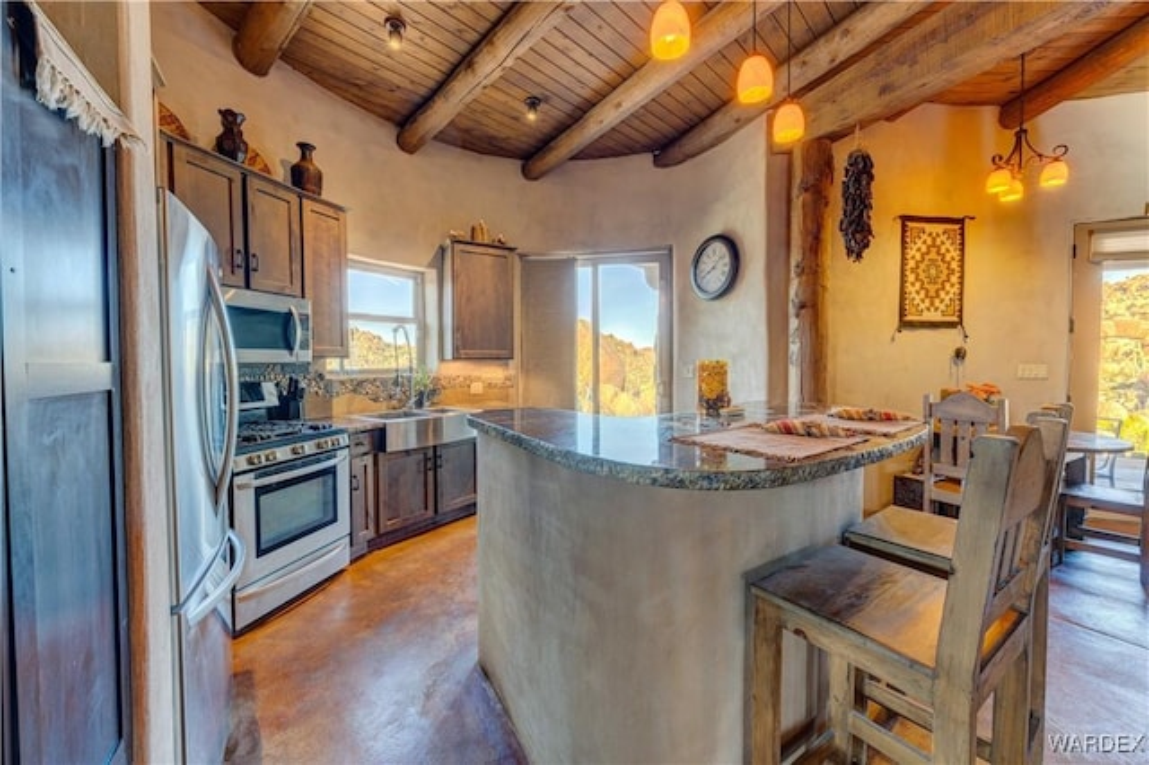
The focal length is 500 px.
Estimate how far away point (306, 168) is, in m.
3.242
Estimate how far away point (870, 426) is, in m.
1.669
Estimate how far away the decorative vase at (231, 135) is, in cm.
275.0
